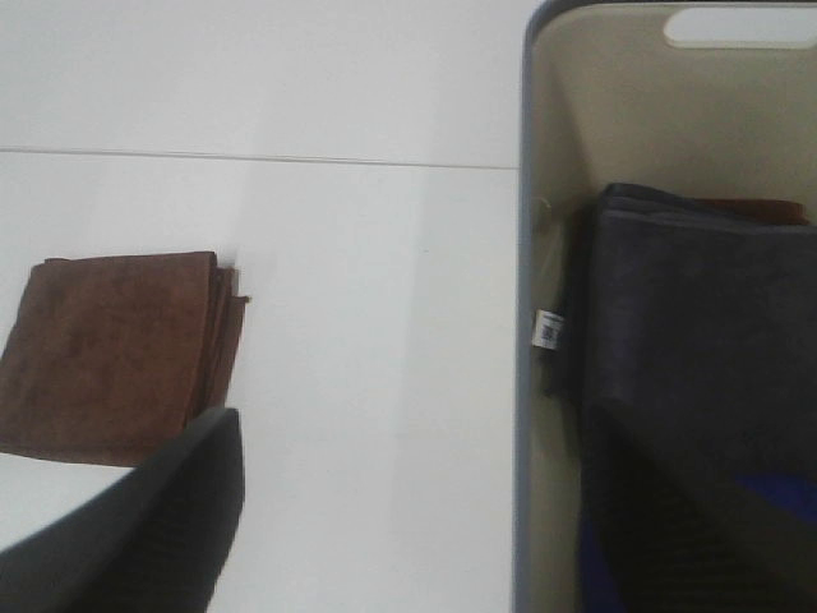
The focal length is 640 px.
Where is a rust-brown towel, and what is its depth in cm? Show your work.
Position in the image: (120, 351)
Edge pixels: (122, 257), (122, 464)
Span in the image = 464 - 257 = 207 px
Actual span: about 16.6 cm
Depth = focal length * actual span / span in the image = 640 * 16.6 / 207 = 51.3 cm
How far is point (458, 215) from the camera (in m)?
0.549
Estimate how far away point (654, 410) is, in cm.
41.1
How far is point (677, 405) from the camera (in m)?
0.411
